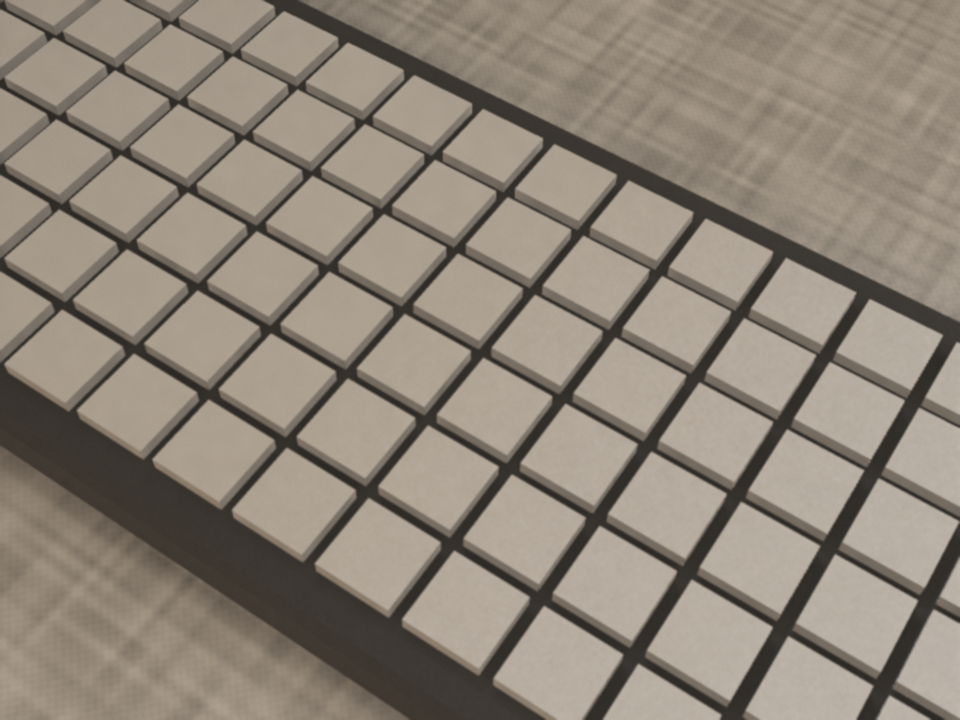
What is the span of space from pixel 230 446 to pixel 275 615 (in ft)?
0.109

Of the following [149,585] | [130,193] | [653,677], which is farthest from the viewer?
[130,193]

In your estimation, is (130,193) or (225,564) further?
(130,193)

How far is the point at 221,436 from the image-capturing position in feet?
0.837

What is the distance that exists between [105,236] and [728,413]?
0.134 meters

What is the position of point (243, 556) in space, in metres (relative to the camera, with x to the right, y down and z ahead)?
(-0.043, 0.035, 0.244)

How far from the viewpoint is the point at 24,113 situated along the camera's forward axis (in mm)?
302

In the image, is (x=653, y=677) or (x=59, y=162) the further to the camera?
(x=59, y=162)

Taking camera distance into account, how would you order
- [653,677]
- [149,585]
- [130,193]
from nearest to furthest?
[653,677]
[149,585]
[130,193]

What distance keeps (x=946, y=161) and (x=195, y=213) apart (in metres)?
0.176

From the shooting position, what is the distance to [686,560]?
9.67 inches

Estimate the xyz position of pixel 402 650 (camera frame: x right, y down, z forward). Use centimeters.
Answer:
(-1.3, 5.0, 23.5)

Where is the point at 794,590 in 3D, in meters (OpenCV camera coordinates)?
(0.056, 0.041, 0.241)

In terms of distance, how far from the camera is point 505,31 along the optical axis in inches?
13.61

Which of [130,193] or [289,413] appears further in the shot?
[130,193]

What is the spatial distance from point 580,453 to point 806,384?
49mm

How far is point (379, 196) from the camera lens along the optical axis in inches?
11.43

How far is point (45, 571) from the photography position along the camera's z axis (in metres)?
0.257

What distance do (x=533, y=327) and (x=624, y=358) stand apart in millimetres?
19

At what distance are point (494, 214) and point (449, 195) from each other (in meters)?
0.011

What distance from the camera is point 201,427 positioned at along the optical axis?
256 millimetres

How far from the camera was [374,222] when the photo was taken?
0.951 feet

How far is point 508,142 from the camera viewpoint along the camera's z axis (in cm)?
30.0
